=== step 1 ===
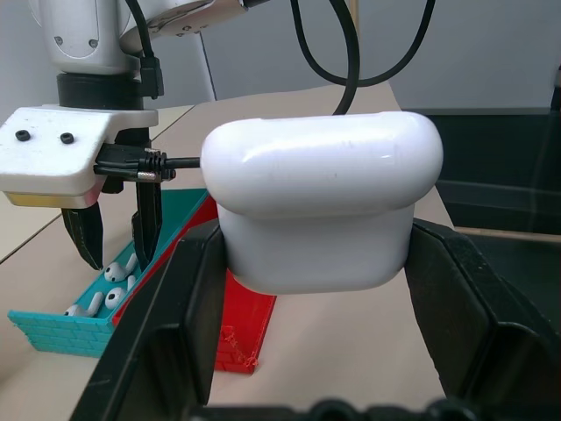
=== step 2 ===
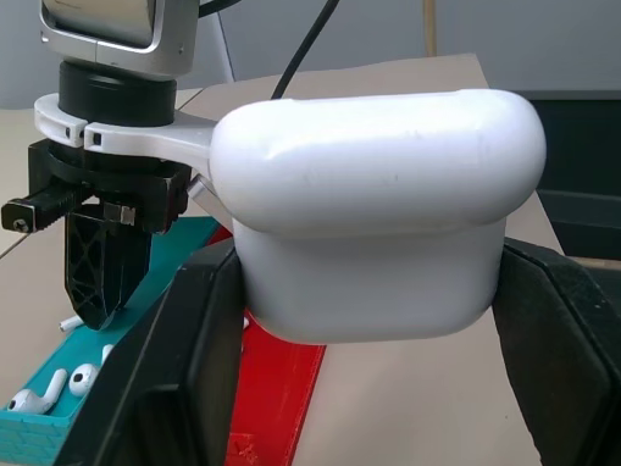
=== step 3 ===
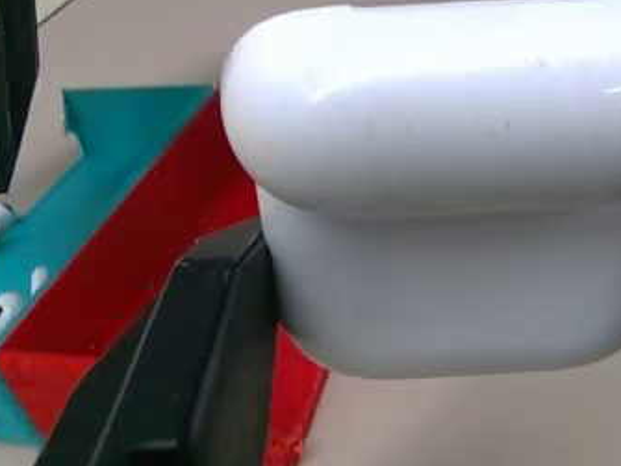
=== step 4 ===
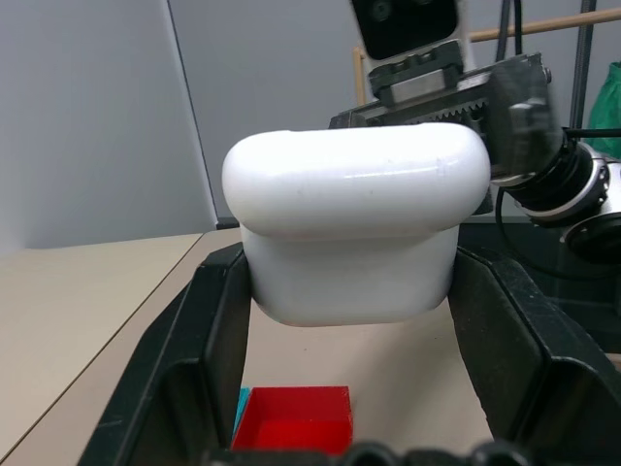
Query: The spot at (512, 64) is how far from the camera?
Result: 0.120 m
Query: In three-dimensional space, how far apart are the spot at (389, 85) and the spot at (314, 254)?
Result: 0.092 m
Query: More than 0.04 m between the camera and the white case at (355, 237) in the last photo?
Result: yes
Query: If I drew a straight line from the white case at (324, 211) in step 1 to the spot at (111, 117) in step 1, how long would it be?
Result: 0.151 m
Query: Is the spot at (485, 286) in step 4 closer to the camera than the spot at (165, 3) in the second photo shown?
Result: yes
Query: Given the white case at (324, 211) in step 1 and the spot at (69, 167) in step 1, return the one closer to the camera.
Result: the white case at (324, 211) in step 1
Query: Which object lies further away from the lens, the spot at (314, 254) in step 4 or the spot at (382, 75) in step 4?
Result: the spot at (382, 75) in step 4
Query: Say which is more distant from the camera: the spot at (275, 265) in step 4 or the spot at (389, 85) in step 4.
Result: the spot at (389, 85) in step 4
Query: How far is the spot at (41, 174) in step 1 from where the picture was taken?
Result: 0.145 m
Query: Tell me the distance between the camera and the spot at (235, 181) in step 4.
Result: 0.069 m
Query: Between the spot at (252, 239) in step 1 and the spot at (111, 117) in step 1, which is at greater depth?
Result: the spot at (111, 117) in step 1
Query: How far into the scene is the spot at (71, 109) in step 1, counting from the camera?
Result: 0.185 m
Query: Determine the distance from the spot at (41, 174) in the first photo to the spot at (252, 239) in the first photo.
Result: 0.116 m
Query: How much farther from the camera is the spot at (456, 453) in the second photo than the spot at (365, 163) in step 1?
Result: 0.096 m
